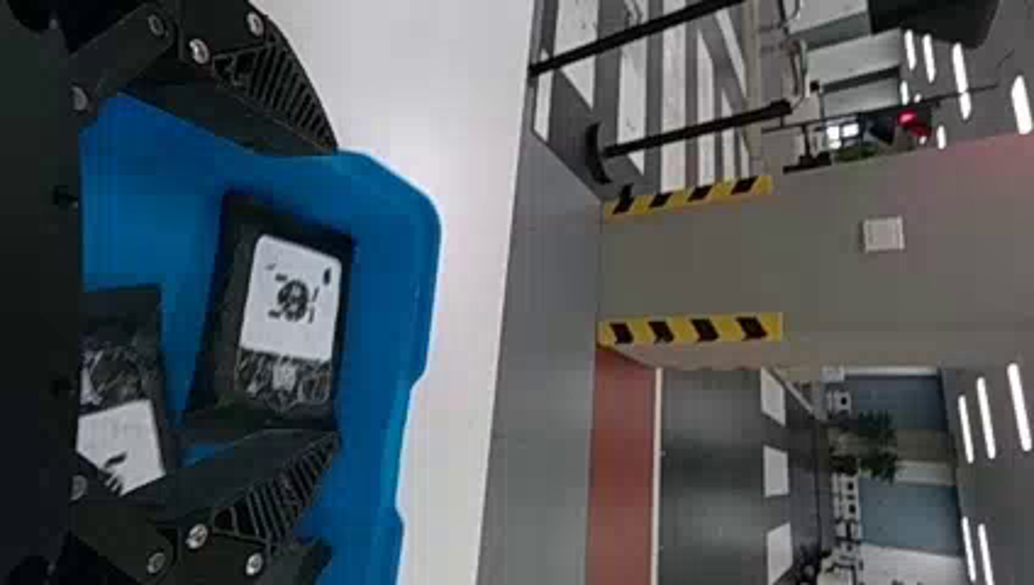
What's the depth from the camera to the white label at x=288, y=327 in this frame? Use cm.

Depth: 30.8 centimeters.

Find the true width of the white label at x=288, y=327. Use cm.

Looks like 5.4 centimeters.

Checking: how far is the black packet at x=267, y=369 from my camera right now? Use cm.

Roughly 29.1 centimeters.

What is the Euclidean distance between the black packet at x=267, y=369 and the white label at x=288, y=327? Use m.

They're about 0.028 meters apart.

